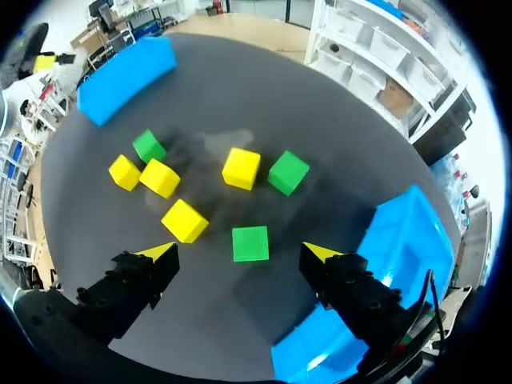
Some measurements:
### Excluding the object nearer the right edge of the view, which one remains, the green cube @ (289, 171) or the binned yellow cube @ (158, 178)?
the binned yellow cube

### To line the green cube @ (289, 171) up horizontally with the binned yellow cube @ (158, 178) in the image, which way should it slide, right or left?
left

